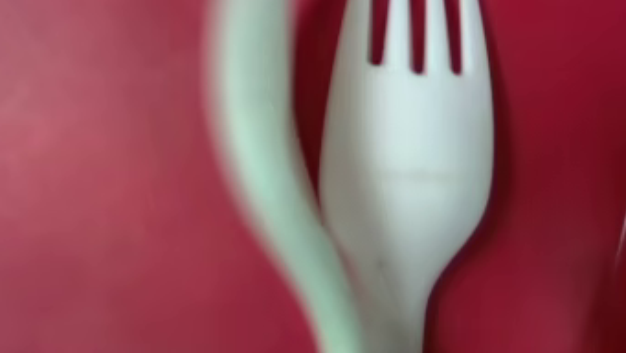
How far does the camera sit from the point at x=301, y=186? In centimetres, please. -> 9.6
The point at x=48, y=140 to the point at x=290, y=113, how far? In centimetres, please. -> 3.9
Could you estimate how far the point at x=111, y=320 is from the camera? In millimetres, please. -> 100
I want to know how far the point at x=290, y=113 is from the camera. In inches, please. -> 3.8
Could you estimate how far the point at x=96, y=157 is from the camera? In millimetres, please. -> 100
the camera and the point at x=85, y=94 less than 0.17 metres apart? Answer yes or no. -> yes
